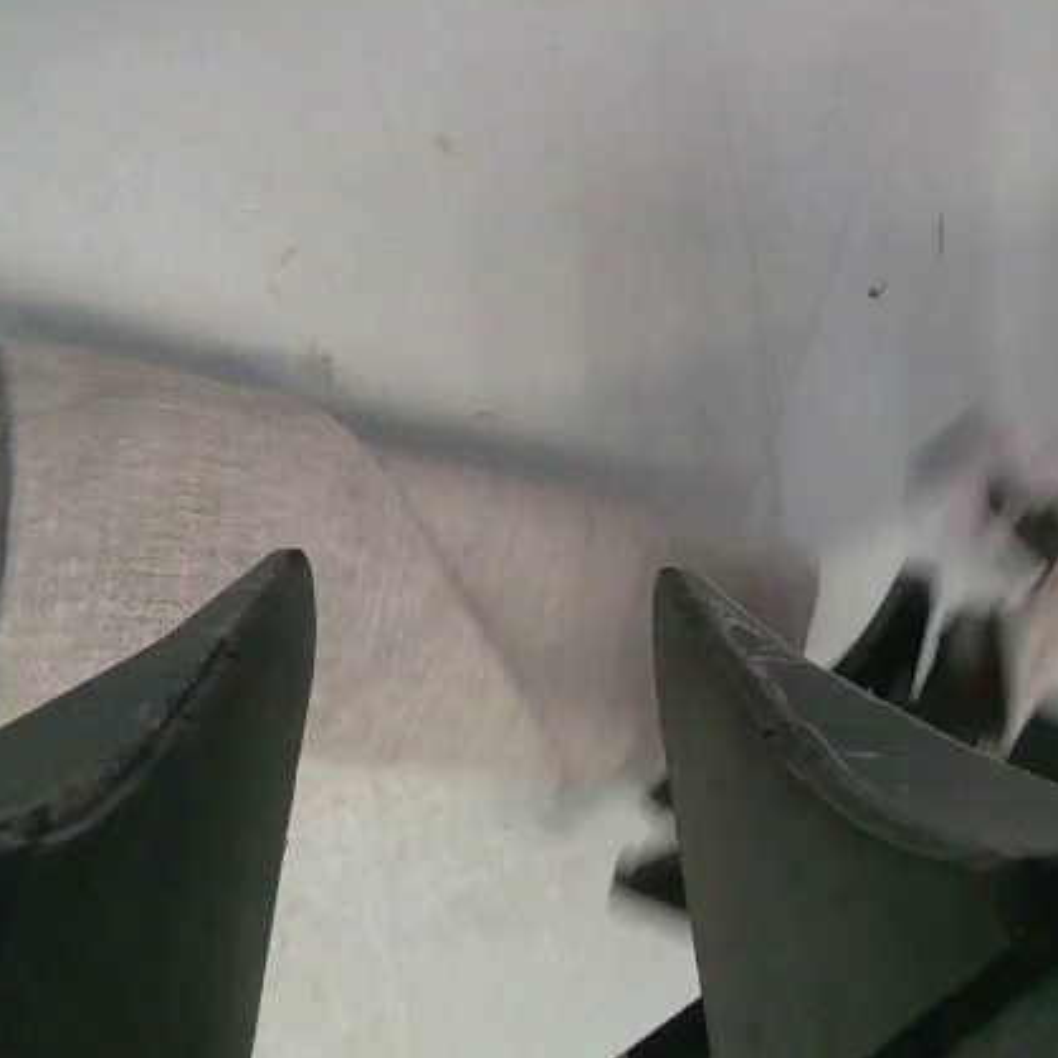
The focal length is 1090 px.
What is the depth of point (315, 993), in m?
0.309
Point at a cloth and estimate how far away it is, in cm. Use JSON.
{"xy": [145, 474], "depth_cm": 24.6}
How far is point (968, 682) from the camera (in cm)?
28.6
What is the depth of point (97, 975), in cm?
7.0
